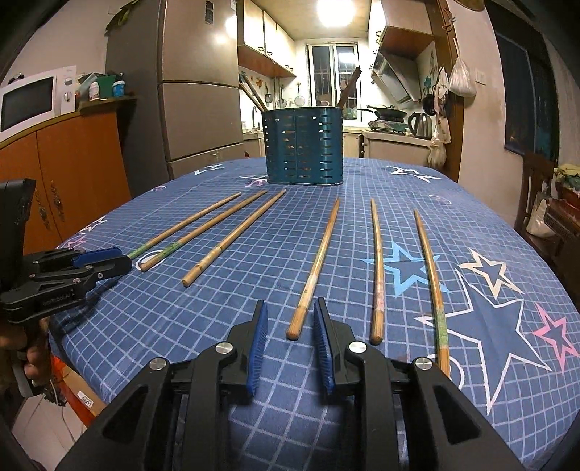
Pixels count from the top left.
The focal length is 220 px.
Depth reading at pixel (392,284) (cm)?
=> 14.8 cm
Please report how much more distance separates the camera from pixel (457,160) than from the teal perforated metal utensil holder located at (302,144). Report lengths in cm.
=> 61.5 cm
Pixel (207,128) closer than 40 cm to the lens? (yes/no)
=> no
